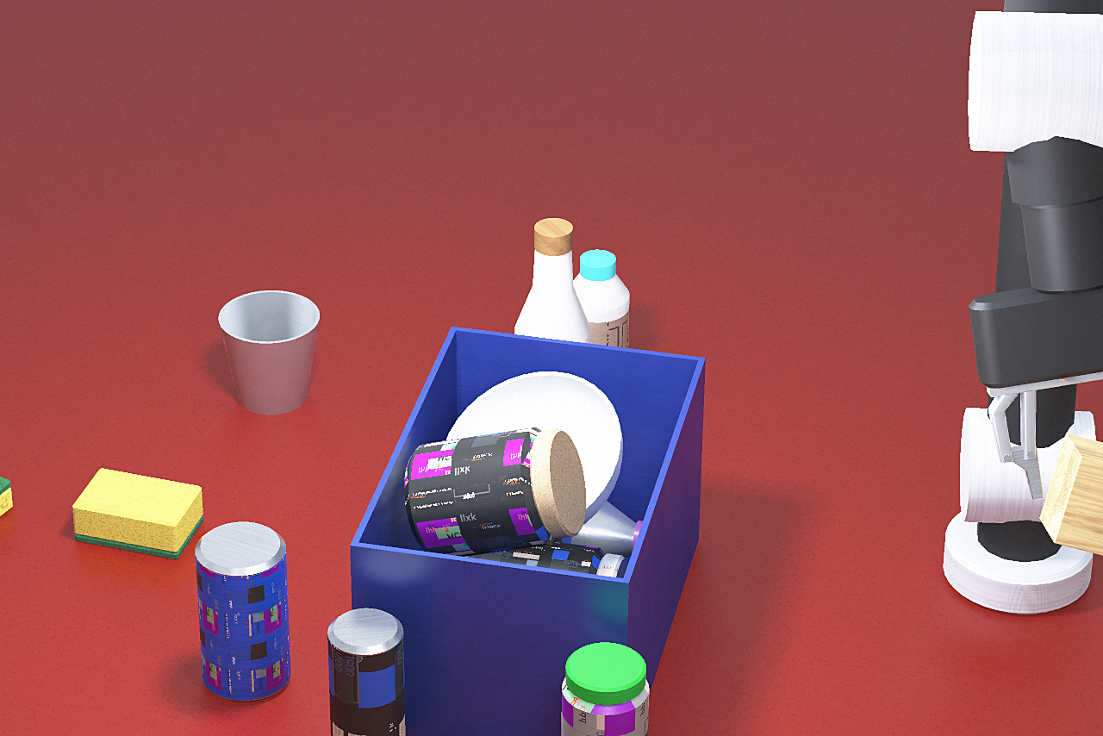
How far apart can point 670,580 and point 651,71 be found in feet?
3.008

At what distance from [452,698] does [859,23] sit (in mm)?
1229

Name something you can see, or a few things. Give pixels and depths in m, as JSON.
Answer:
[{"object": "sponge", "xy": [138, 514], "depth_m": 2.720}, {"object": "can", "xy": [243, 611], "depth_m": 2.527}]

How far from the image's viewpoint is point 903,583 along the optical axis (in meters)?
2.709

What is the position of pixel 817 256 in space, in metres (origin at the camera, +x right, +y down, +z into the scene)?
(0.239, -0.100, 3.129)

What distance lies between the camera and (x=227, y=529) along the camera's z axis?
2.552 meters

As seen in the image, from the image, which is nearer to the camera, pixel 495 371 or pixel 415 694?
pixel 415 694

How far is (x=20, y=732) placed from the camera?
2544mm

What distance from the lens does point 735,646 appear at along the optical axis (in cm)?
263.9

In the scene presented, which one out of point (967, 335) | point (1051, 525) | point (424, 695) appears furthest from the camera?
point (967, 335)

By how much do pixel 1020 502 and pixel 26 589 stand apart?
2.512 feet

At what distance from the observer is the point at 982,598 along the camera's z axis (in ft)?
8.779

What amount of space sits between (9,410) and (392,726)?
604mm

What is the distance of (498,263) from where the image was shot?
3.114 meters

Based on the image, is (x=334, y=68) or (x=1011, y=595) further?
(x=334, y=68)

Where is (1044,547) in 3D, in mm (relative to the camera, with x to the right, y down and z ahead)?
(378, 138, 2671)

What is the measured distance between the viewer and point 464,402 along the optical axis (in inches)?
107.49

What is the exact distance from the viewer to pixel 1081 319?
2173 mm
